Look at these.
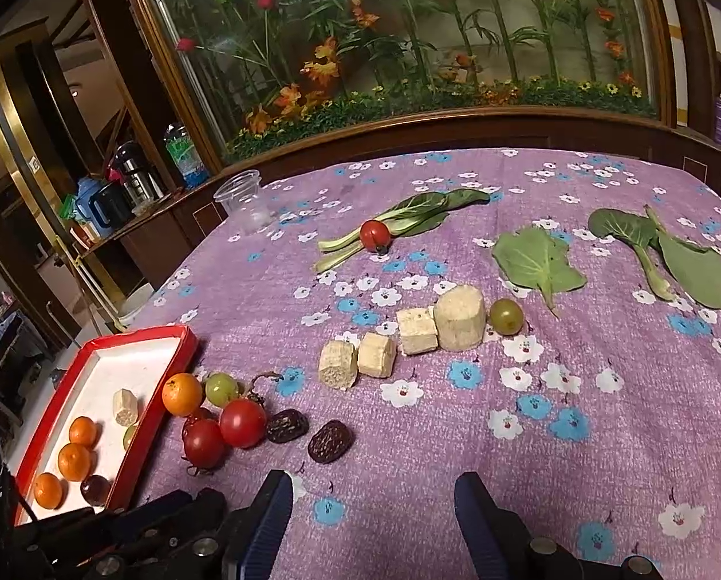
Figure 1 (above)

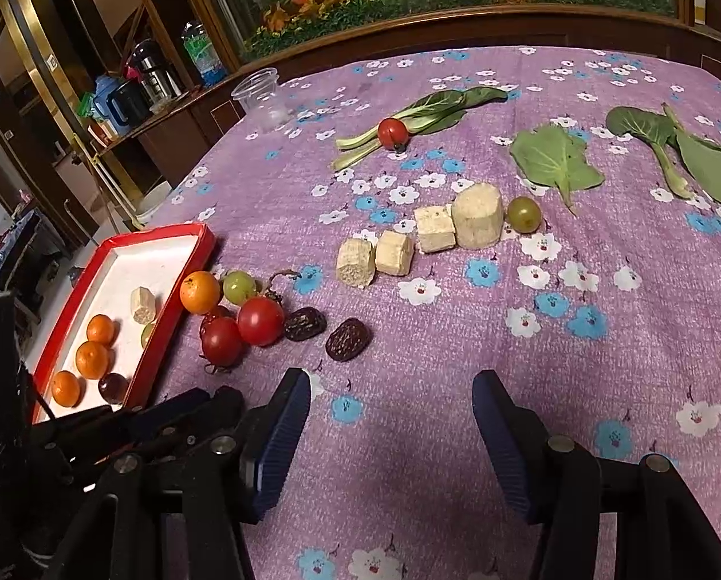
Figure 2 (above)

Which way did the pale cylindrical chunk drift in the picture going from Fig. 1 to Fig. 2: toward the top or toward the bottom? toward the top
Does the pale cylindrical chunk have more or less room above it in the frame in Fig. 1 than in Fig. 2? more
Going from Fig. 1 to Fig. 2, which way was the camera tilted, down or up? down
